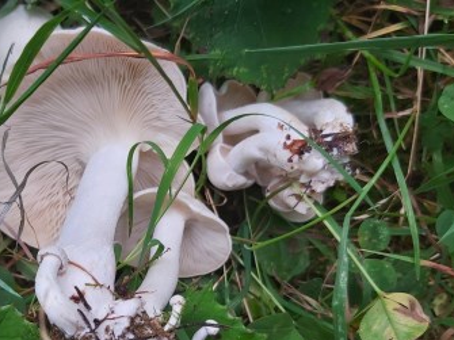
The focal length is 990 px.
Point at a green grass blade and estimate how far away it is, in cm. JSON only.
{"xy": [397, 171], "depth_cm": 40.4}
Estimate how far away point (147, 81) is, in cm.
38.8
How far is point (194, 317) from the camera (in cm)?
38.8
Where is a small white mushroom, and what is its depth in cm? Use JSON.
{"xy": [278, 146], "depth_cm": 39.1}
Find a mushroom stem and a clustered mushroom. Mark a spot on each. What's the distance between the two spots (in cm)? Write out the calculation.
Mushroom stem: at (87, 249), depth ≈ 38.0 cm
Clustered mushroom: at (94, 175), depth ≈ 40.1 cm
Gap across the image ≈ 3.0 cm
Depth gap = 40.1 - 38.0 = 2.1 cm
Straight-line distance = sqrt(gap across the image^2 + depth gap^2) = sqrt(3.0^2 + 2.1^2) = 3.7 cm
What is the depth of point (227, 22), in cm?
39.7
